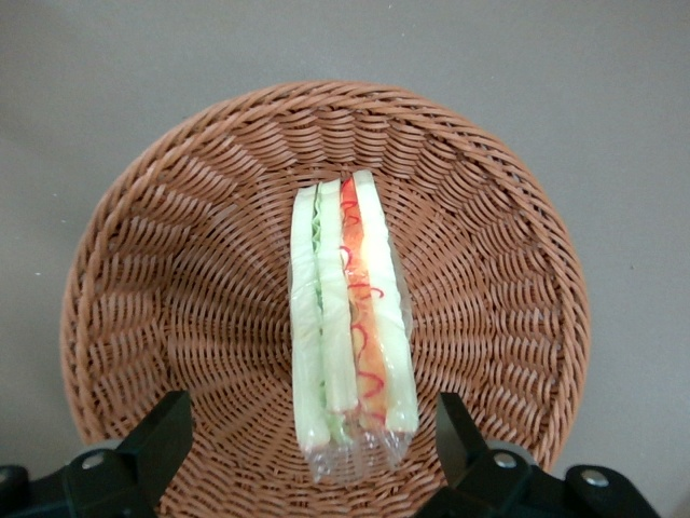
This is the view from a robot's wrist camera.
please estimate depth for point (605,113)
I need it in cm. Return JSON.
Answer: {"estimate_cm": 28.3}
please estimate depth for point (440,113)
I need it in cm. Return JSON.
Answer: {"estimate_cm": 21.8}
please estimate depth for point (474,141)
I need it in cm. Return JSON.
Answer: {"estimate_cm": 22.3}
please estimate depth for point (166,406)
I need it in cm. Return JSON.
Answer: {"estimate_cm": 13.3}
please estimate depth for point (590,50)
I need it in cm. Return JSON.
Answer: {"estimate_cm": 27.8}
